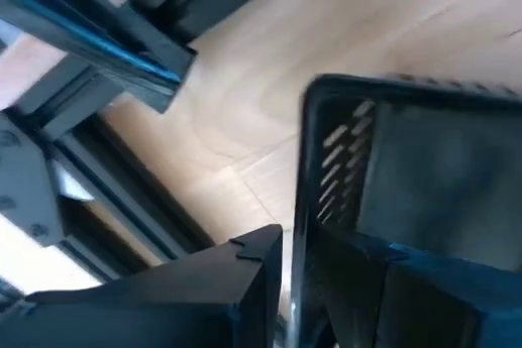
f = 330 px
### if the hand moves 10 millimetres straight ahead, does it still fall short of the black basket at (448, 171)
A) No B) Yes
B

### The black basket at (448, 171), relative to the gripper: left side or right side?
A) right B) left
A

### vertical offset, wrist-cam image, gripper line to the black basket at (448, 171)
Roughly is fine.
up: 16 millimetres

